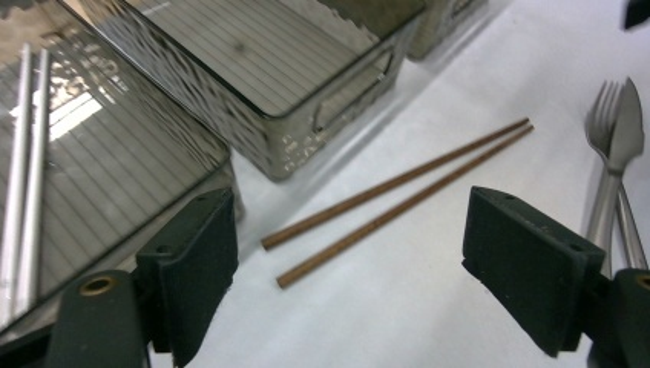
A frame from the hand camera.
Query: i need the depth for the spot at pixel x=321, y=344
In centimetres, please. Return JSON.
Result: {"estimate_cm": 19.8}
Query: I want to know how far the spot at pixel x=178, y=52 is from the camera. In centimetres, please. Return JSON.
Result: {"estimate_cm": 20.6}
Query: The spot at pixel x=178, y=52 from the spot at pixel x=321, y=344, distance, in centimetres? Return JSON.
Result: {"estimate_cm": 19.8}
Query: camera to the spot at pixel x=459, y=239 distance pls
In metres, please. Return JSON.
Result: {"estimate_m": 0.237}
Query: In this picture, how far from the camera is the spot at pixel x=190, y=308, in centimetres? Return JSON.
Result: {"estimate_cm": 7.1}
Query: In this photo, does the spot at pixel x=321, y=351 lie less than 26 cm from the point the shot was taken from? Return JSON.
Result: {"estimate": true}
